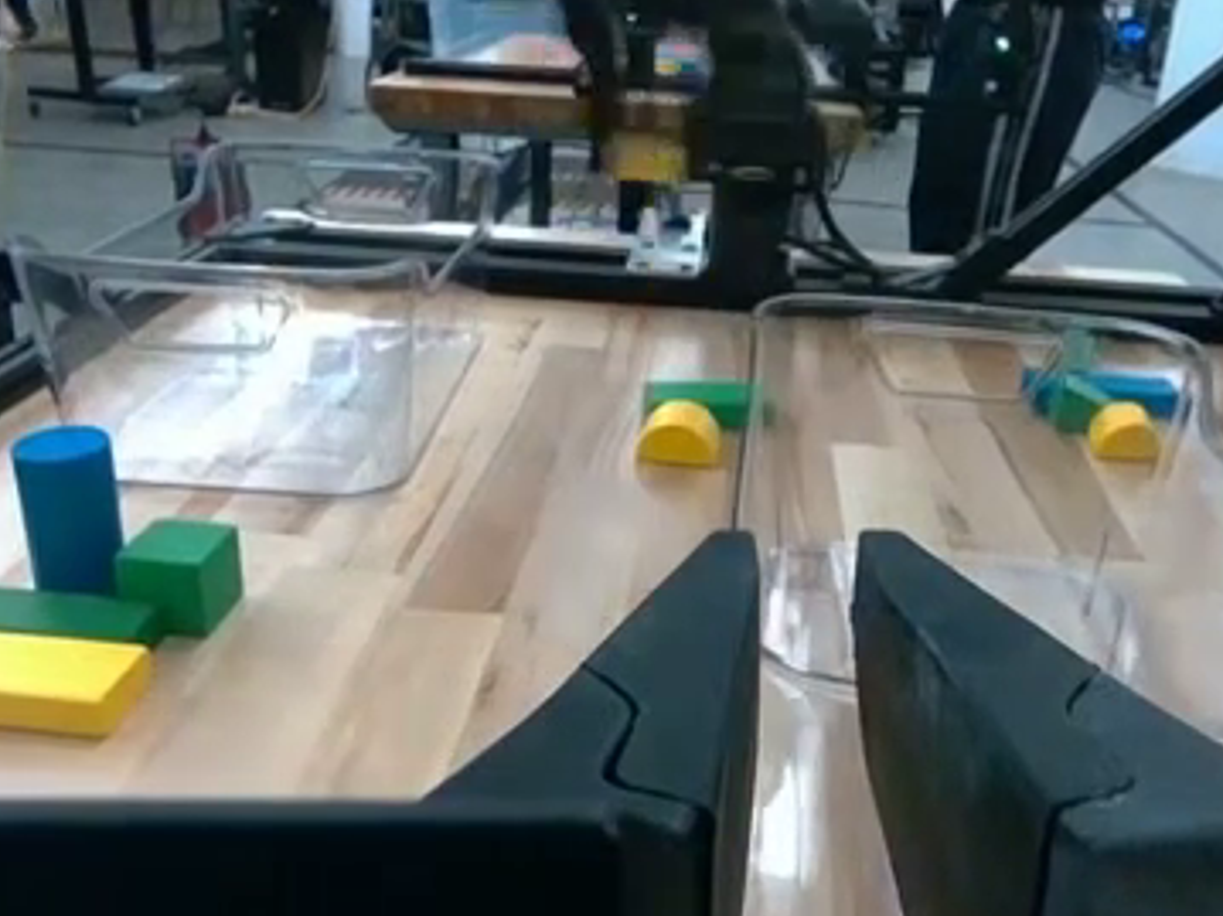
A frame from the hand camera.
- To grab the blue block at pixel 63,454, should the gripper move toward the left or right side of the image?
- Left
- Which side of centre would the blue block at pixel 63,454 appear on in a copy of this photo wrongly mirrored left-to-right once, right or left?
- Right
